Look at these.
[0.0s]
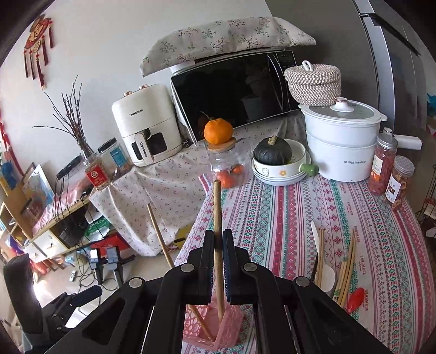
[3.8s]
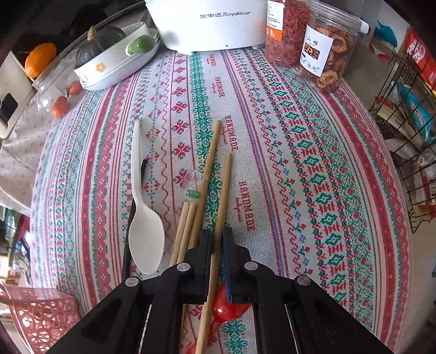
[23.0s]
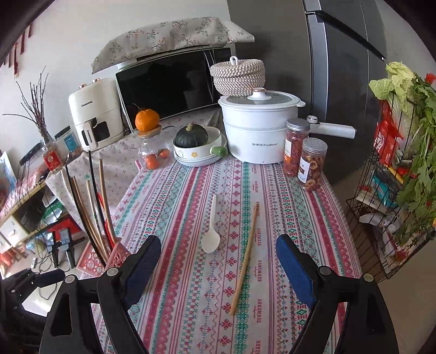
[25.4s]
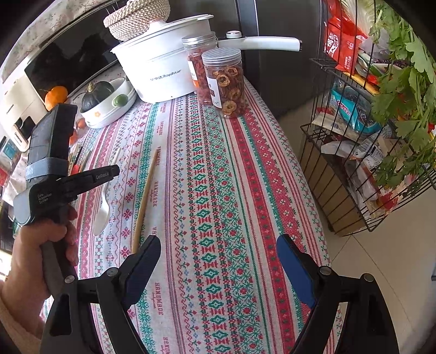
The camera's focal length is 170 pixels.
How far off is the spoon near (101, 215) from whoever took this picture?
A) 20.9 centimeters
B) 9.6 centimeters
A
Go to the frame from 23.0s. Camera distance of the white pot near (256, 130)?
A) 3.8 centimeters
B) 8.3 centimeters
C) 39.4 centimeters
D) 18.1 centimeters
C
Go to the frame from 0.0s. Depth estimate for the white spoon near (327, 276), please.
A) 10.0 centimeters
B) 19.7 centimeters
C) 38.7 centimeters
B
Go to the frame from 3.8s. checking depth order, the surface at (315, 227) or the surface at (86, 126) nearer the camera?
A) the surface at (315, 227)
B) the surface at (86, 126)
A
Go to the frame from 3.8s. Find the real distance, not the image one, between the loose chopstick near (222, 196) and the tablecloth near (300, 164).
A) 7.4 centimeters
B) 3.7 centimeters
A
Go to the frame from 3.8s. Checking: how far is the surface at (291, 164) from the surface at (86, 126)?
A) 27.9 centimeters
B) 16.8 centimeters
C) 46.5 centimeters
A
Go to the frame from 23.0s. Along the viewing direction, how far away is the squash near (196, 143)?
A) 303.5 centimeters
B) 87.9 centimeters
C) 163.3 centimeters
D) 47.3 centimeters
D
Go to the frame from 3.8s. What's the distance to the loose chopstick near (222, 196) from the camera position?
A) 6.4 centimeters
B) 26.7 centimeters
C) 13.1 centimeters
C
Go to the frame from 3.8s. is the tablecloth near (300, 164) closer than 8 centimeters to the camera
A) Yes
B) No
B
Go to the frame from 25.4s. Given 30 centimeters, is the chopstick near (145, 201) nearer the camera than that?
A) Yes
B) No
A
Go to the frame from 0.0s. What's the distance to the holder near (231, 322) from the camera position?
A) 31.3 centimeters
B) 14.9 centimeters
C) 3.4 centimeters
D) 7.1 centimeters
B
